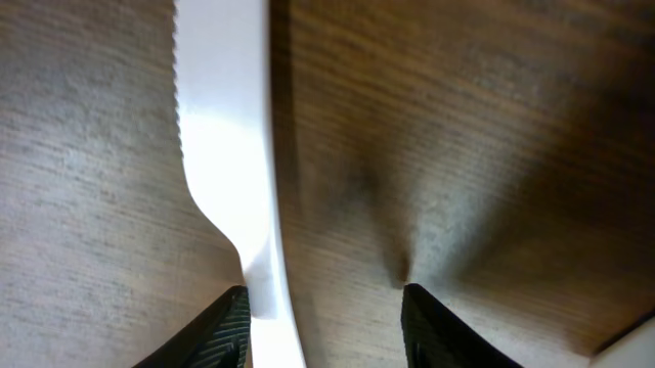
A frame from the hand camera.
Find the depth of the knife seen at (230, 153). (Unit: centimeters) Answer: 7.8
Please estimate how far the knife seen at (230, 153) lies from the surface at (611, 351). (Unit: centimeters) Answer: 13.4
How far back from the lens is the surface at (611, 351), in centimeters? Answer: 10.7
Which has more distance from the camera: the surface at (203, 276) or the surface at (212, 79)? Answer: surface at (203, 276)
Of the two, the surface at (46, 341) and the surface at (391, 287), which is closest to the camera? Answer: surface at (391, 287)
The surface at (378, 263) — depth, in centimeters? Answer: 9.6
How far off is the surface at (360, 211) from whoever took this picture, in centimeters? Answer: 8.7
